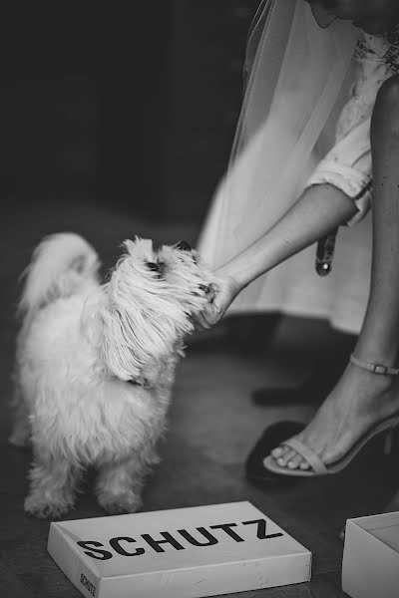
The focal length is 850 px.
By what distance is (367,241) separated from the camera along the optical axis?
6.48ft

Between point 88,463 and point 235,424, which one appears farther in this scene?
point 235,424

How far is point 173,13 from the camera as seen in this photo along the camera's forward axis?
4.74m

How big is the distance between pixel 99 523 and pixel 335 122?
3.18 ft

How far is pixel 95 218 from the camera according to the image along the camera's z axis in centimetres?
493

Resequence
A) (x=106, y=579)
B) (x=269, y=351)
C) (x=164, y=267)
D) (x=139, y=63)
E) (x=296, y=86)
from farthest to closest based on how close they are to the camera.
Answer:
(x=139, y=63) > (x=269, y=351) > (x=296, y=86) > (x=164, y=267) > (x=106, y=579)

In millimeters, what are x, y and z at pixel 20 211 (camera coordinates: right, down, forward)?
(-1042, -508, 4977)

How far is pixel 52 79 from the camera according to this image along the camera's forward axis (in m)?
6.02

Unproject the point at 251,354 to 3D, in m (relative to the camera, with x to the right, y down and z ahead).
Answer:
(0.16, 0.16, 2.54)

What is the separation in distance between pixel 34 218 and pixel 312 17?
330cm

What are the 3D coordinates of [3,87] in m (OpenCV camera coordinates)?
(-1.37, -1.48, 5.97)

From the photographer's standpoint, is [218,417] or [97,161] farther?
[97,161]

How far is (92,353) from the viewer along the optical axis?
4.66ft

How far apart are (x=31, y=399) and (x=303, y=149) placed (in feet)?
2.46

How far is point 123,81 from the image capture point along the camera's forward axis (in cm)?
545

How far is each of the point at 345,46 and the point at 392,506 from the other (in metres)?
0.89

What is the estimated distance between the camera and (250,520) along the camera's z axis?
1.36 metres

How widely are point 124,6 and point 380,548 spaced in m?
4.73

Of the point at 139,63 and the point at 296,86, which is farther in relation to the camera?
the point at 139,63

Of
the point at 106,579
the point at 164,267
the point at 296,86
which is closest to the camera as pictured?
the point at 106,579

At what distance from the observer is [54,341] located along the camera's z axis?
1.52 meters

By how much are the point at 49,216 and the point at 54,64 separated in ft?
5.52

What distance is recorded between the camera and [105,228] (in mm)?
4613
